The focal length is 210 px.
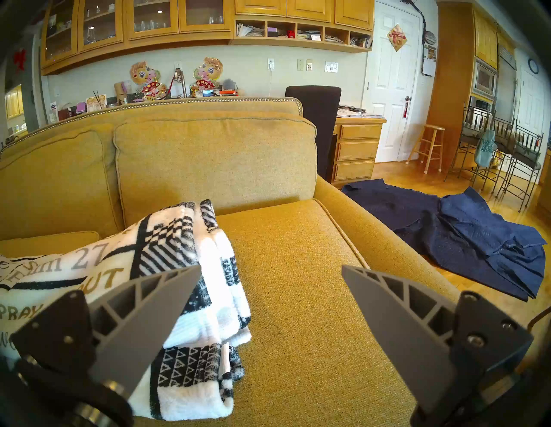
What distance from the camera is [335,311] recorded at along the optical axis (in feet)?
0.957

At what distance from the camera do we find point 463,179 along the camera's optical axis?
2.500 metres

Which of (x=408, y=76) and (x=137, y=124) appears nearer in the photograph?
(x=137, y=124)

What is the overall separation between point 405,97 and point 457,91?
0.707 m

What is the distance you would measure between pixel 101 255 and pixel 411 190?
8.287 feet

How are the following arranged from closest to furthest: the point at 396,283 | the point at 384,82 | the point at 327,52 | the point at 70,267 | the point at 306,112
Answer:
the point at 396,283
the point at 70,267
the point at 306,112
the point at 327,52
the point at 384,82

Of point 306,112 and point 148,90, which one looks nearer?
point 306,112

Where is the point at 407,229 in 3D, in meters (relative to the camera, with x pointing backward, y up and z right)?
(-1.610, -0.150, 1.109)

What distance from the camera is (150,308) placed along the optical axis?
0.069 metres

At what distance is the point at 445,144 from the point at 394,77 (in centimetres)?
117.1

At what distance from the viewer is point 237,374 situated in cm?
21.1

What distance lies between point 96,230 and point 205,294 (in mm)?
556

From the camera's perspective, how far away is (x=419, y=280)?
38.0 centimetres

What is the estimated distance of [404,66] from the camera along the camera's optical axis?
225.7 cm

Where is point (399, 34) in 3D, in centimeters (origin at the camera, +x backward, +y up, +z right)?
(-202.7, 212.8, 153.4)

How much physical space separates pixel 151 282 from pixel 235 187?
54.3 centimetres

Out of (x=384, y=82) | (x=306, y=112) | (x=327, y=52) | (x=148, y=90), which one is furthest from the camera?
(x=384, y=82)

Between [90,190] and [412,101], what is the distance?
345.8cm

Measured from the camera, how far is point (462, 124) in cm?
209.3

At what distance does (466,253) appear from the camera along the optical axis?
4.325 ft

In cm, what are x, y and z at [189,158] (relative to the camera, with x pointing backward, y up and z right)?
(-57.9, 15.1, -23.1)

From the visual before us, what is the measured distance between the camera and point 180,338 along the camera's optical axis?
203mm

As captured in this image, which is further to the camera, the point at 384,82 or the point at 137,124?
the point at 384,82
